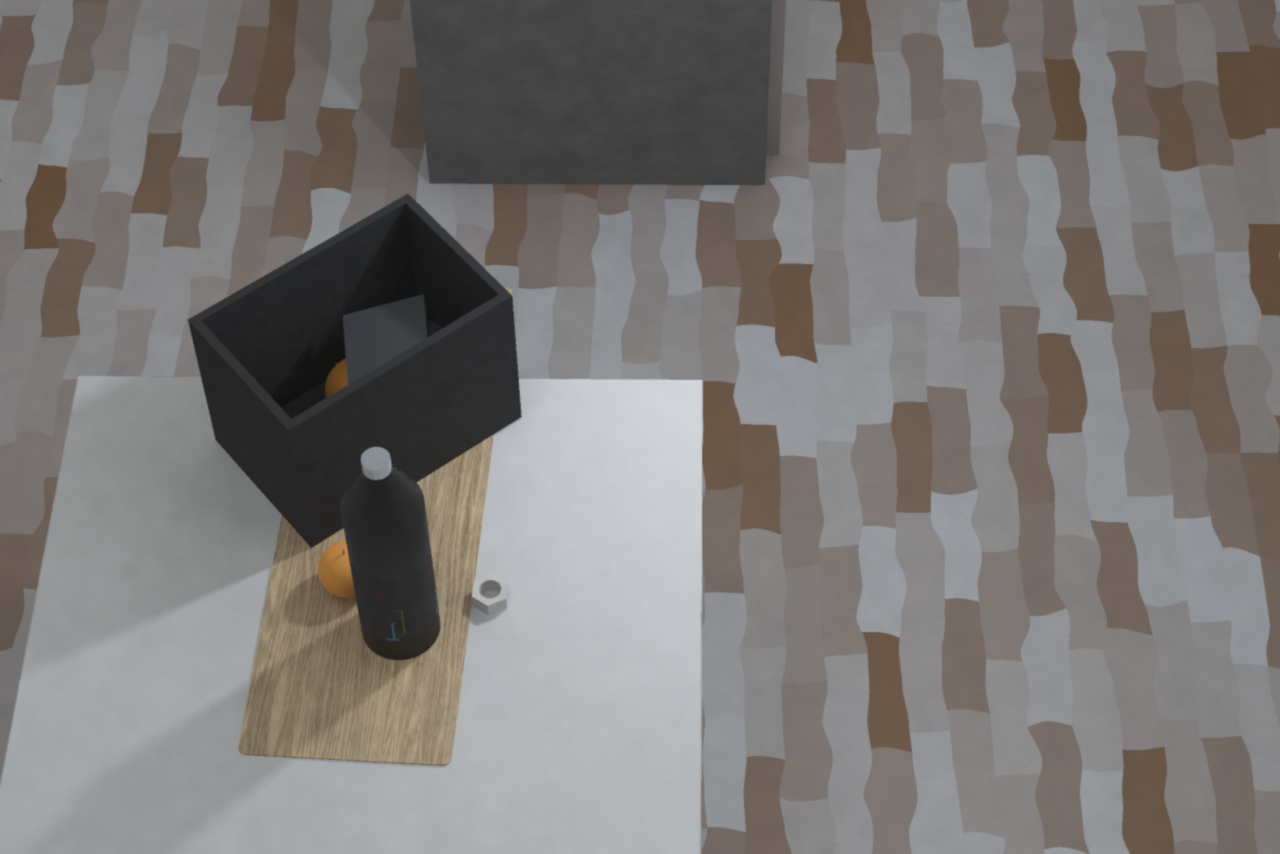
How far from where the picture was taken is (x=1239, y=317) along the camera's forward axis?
13.480 feet

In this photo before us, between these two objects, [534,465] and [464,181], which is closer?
[534,465]

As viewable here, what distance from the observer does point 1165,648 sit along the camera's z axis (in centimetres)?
373.3

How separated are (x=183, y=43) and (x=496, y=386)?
174.5cm

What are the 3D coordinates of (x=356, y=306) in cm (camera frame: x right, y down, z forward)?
(-33.2, -14.1, 305.9)

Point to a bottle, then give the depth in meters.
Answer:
(390, 559), 2.722 meters

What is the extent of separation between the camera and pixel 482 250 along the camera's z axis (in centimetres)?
421.2

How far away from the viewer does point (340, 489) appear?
115.38 inches

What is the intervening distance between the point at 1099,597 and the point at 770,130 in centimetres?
99.4

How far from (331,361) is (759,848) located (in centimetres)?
95.0

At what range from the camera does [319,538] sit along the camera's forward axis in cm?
296.6

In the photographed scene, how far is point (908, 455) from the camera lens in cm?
395.0

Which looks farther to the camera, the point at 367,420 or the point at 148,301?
the point at 148,301

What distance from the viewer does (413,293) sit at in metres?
3.12

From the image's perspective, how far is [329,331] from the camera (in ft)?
10.03

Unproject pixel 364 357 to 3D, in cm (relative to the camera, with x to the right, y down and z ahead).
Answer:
(-31.5, -7.9, 298.1)

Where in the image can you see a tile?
(383, 334)

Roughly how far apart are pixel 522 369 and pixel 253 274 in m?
0.48

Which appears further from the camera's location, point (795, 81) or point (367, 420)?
point (795, 81)
